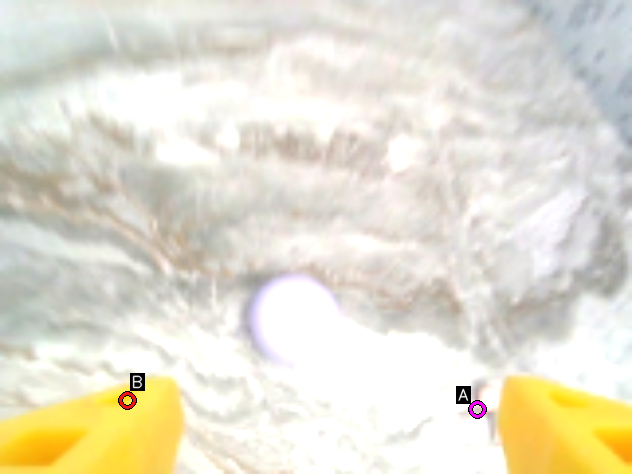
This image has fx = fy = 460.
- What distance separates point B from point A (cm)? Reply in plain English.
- ~26.4 centimetres
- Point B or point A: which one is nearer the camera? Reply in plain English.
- Point B is closer.
